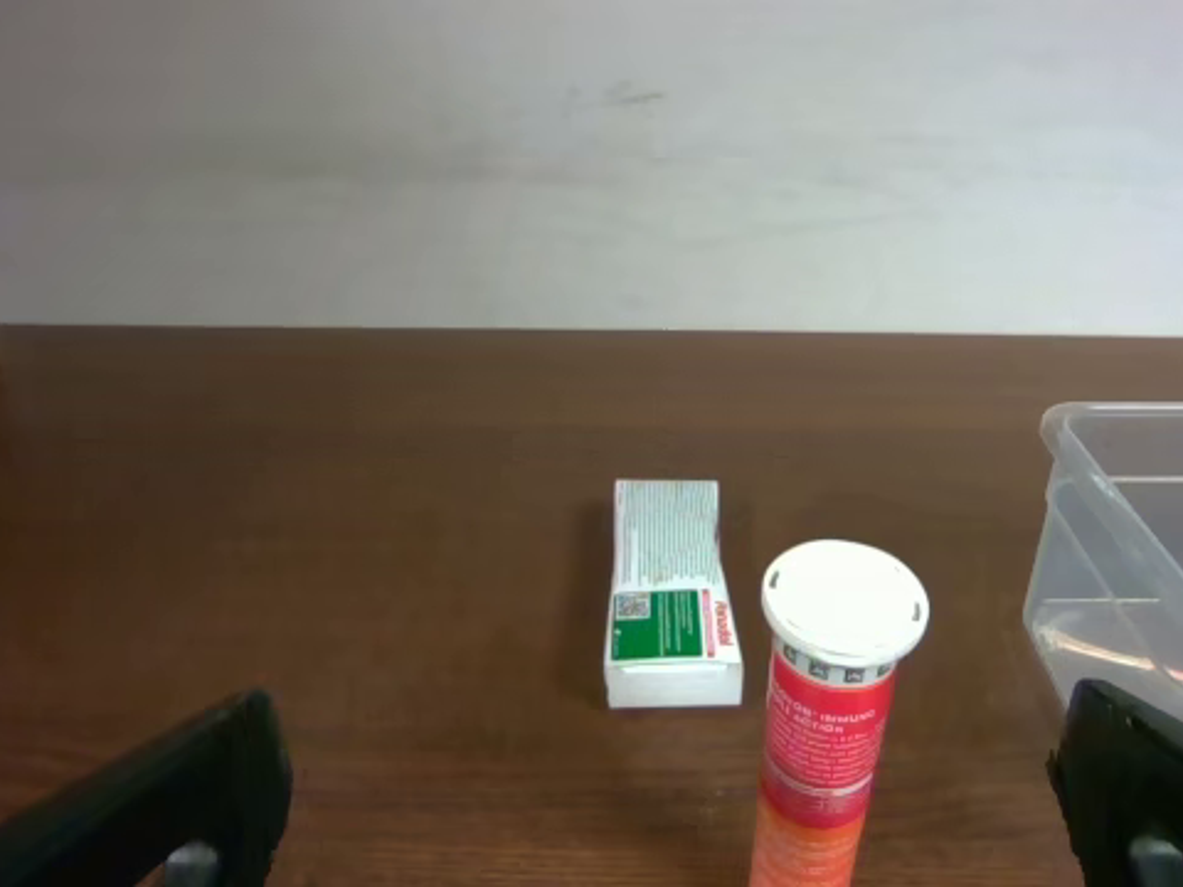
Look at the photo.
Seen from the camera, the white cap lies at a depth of 16.2 cm.
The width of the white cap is 3.4 cm.
